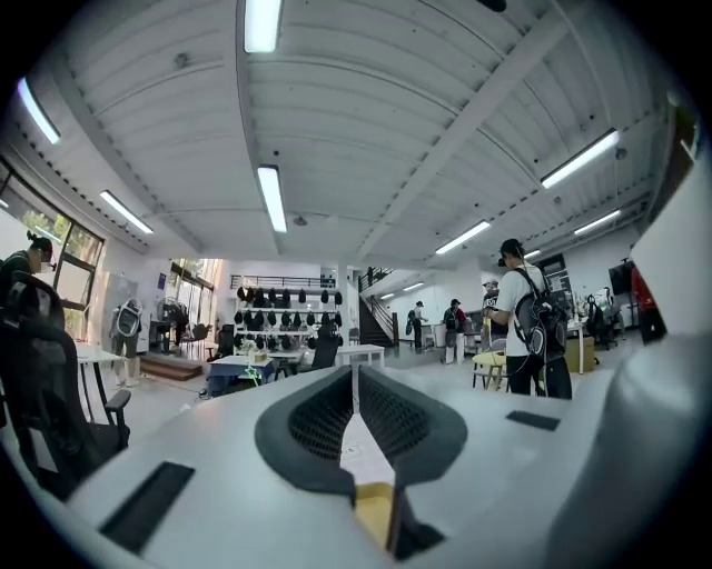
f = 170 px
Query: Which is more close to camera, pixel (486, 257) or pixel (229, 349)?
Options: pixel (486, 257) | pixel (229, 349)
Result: pixel (229, 349)
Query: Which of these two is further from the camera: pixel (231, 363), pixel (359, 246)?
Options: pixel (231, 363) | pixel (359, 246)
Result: pixel (359, 246)
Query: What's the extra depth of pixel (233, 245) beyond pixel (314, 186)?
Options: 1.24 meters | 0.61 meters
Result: 1.24 meters
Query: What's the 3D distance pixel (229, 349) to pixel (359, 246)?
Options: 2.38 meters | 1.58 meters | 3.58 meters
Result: 3.58 meters
